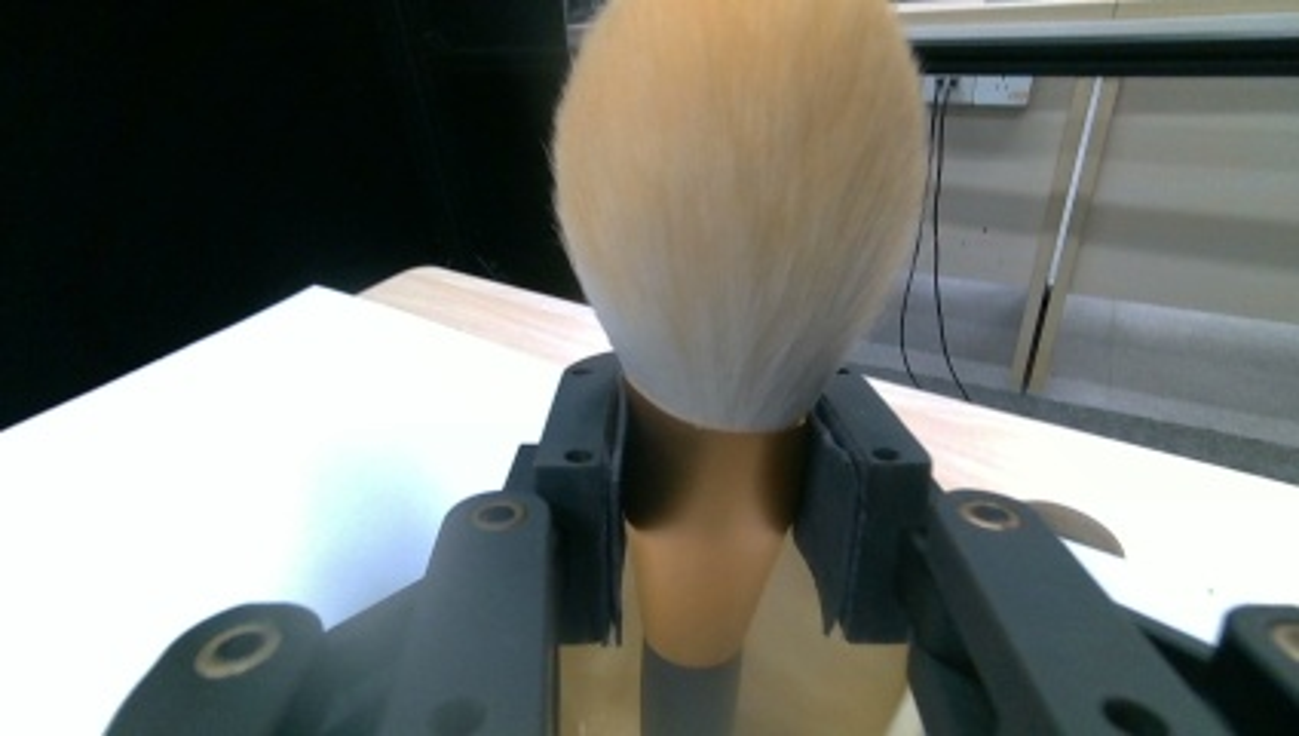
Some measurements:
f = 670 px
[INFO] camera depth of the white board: 36.3 cm.
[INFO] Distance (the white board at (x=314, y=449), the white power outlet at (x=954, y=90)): 118.8 cm.
